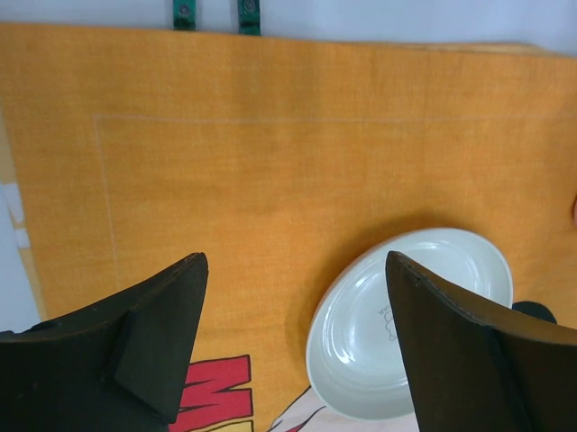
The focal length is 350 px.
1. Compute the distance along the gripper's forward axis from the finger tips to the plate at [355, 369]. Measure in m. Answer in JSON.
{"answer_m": 0.020}
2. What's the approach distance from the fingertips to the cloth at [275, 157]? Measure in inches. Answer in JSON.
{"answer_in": 4.1}
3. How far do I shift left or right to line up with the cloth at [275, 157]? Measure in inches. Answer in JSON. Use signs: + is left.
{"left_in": 0.6}
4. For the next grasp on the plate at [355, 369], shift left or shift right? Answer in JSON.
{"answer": "right"}
